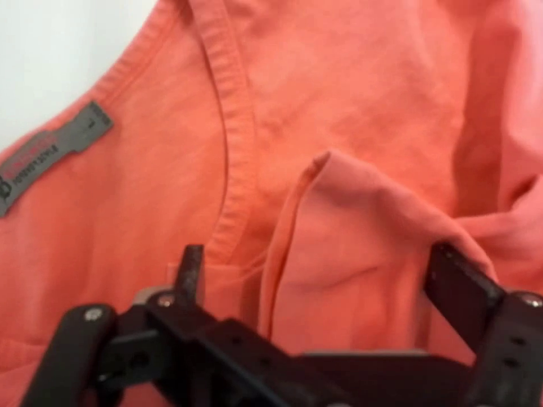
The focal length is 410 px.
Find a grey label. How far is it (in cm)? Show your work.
Position in the image: (49, 161)
Opposite edges: (30, 139), (52, 166)
Size in pixels = √((52 − 30)² + (166 − 139)²) = 35 px
Physical size ≈ 1.4 cm
Distance from the camera = focal length × physical size / size in pixels = 410 × 1.4 / 35 = 16.4 cm
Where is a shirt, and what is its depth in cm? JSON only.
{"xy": [351, 84], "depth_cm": 17.0}
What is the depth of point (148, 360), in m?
0.115
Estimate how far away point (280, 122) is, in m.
0.173
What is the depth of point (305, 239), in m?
0.153
